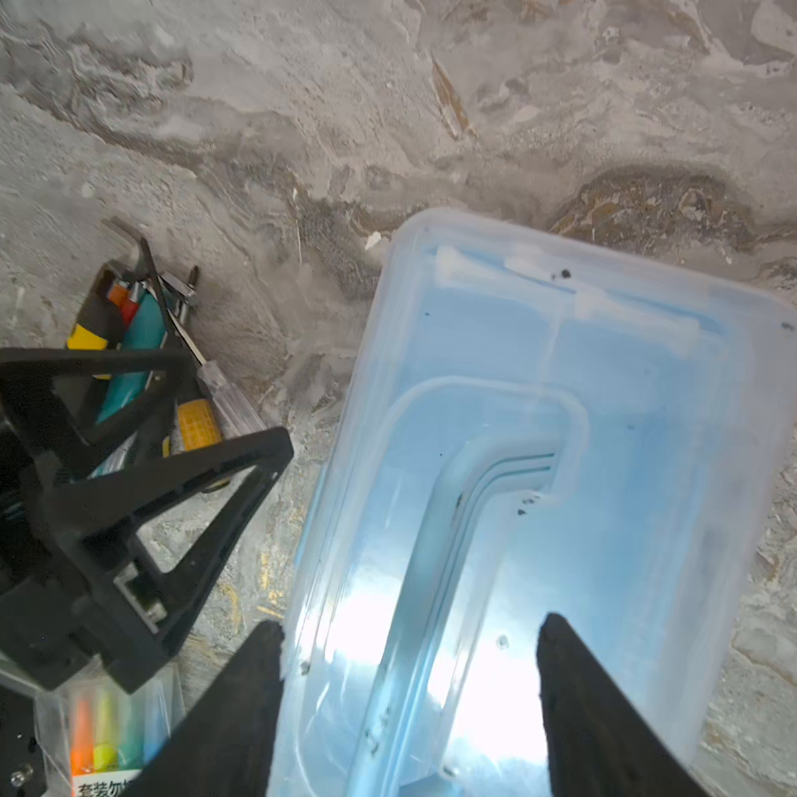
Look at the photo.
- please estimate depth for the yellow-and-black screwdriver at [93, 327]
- 0.286 m
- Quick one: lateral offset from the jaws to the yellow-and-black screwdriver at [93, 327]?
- left by 0.193 m
